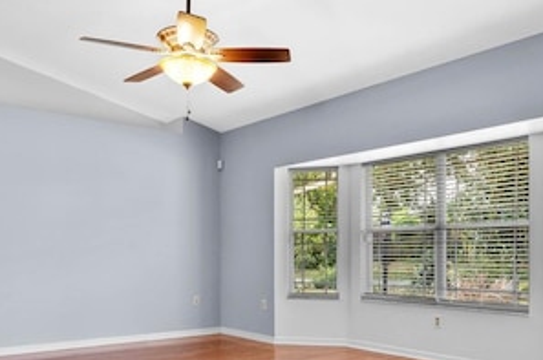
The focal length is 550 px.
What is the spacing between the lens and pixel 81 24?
4966 mm

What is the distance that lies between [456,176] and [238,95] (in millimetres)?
2532

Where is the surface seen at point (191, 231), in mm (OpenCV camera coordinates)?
(-1068, 702, 7217)

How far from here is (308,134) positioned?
638cm

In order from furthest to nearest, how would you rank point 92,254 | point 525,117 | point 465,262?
point 92,254 > point 465,262 > point 525,117

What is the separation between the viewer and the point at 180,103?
665 centimetres

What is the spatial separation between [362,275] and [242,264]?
1708mm

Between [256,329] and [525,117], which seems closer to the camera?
[525,117]

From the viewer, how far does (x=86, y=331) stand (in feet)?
20.3

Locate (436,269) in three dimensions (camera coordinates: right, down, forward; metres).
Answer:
(1.67, 0.92, 5.46)

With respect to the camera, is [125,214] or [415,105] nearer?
[415,105]

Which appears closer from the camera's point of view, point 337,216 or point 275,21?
point 275,21

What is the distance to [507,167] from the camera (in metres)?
5.04

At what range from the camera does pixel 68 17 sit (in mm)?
4884

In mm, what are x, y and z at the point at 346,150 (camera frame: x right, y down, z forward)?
(797, -284, 5906)

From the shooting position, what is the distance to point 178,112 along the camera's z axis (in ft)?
22.7

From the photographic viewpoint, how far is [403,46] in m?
4.83

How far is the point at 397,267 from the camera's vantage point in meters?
5.84

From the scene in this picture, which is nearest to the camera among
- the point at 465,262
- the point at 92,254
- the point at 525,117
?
the point at 525,117

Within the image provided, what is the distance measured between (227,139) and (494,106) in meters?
3.81

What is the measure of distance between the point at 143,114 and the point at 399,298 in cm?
377

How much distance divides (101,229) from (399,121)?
3.60m

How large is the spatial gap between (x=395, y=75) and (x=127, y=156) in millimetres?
3314
